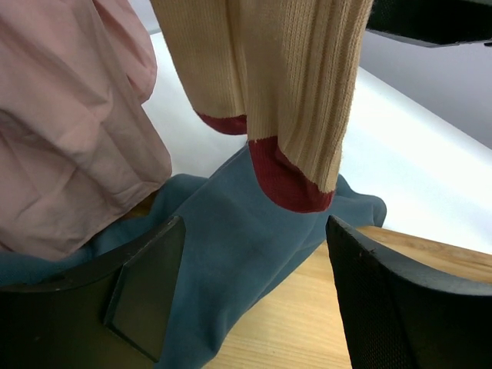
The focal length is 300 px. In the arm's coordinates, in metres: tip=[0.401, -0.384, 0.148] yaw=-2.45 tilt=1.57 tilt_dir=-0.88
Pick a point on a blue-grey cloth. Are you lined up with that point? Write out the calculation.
Blue-grey cloth: at (244, 242)
Spot straight below the gripper: (231, 275)
Error right in the picture ≈ 0.008 m
Error up in the picture ≈ 0.026 m
Picture right, in the arm's axes = (cos(yaw), sin(yaw)) = (cos(-2.45), sin(-2.45)) = (-0.770, -0.638)
Picture up, in the arm's axes = (-sin(yaw), cos(yaw)) = (0.638, -0.770)
Move = error right × picture right + error up × picture up = 0.008 × (-0.770, -0.638) + 0.026 × (0.638, -0.770) = (0.010, -0.025) m
Goal = tip + move = (0.401, -0.384) + (0.010, -0.025) = (0.411, -0.409) m
Length of the move = √(0.010² + (-0.025)²) = 0.027 m
Lined up (within 0.02 m)? 0.027 ≥ 0.02, so no
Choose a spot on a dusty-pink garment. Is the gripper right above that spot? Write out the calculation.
Dusty-pink garment: at (84, 155)
Spot straight below the gripper: (231, 275)
Error right in the picture ≈ -0.082 m
Error up in the picture ≈ 0.019 m
Picture right, in the arm's axes = (cos(yaw), sin(yaw)) = (cos(-2.45), sin(-2.45)) = (-0.770, -0.638)
Picture up, in the arm's axes = (-sin(yaw), cos(yaw)) = (0.638, -0.770)
Move = error right × picture right + error up × picture up = -0.082 × (-0.770, -0.638) + 0.019 × (0.638, -0.770) = (0.075, 0.038) m
Goal = tip + move = (0.401, -0.384) + (0.075, 0.038) = (0.476, -0.346) m
Length of the move = √(0.075² + 0.038²) = 0.084 m
Lined up (within 0.02 m)? 0.084 ≥ 0.02, so no
